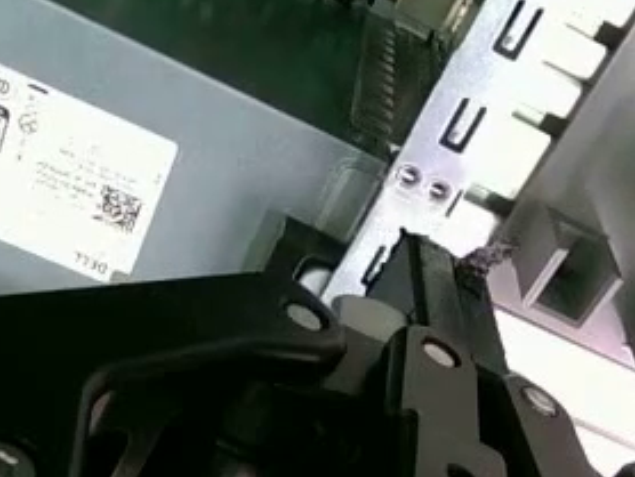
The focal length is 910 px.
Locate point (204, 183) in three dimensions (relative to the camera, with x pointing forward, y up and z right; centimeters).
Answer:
(21.7, 1.2, -2.6)

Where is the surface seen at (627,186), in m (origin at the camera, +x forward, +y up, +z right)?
(0.369, 0.021, 0.127)

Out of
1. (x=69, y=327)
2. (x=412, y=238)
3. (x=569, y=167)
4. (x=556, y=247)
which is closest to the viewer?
(x=69, y=327)

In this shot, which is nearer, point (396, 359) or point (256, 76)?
point (396, 359)

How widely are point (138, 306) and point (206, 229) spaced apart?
120 mm

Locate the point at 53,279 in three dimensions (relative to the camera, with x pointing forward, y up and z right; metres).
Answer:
(0.231, -0.011, -0.066)

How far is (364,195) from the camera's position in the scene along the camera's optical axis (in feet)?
0.701

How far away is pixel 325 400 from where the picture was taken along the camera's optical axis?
111 millimetres

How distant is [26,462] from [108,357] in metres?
0.019

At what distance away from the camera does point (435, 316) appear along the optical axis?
14.4 cm

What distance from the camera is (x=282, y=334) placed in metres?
0.111

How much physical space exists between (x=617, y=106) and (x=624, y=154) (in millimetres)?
20

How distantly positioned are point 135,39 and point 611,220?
0.237m

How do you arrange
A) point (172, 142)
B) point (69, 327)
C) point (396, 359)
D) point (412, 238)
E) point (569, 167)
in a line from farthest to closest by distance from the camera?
point (569, 167) > point (172, 142) > point (412, 238) > point (396, 359) > point (69, 327)

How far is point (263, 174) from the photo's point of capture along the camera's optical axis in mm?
214

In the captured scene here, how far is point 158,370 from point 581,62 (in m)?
0.297

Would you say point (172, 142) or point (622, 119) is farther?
point (622, 119)

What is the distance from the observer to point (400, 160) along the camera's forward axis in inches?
7.67

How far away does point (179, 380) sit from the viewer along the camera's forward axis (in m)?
0.098

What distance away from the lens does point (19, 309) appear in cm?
9.3

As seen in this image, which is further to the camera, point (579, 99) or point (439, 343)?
point (579, 99)

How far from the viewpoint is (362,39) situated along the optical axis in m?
0.297
